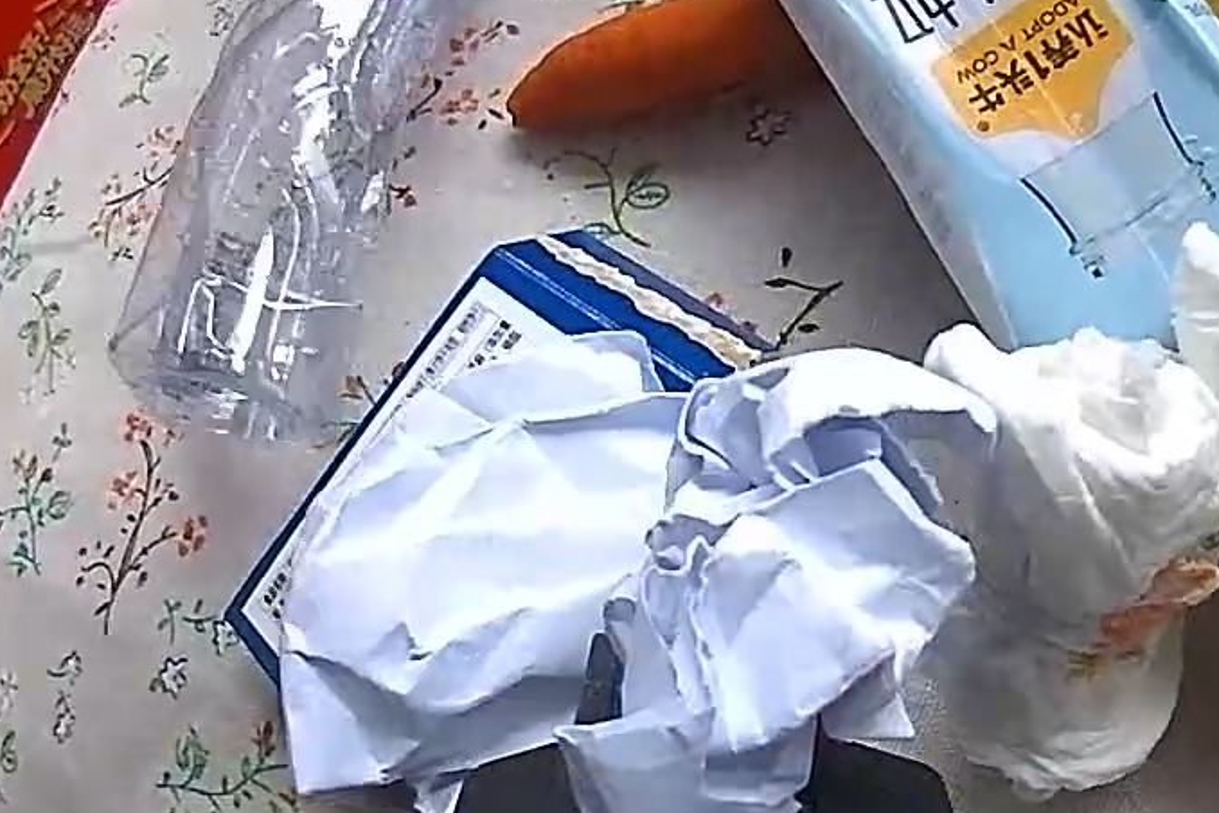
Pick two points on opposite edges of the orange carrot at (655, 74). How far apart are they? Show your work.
Actual span ≈ 2.3 cm
Edge pixels: (639, 5), (665, 114)
Span in pixels = √((665 − 639)² + (114 − 5)²) = 112 px
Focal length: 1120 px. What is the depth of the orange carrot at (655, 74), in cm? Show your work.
Distance = focal length × actual span ÷ span in pixels = 1120 × 2.3 ÷ 112 = 23.0 cm
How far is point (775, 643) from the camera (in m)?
0.094
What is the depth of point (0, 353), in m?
0.300
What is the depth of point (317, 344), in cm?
22.7
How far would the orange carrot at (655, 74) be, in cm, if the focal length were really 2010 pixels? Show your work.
Distance = focal length × actual span ÷ span in pixels = 2010 × 2.3 ÷ 112 = 41.3 cm
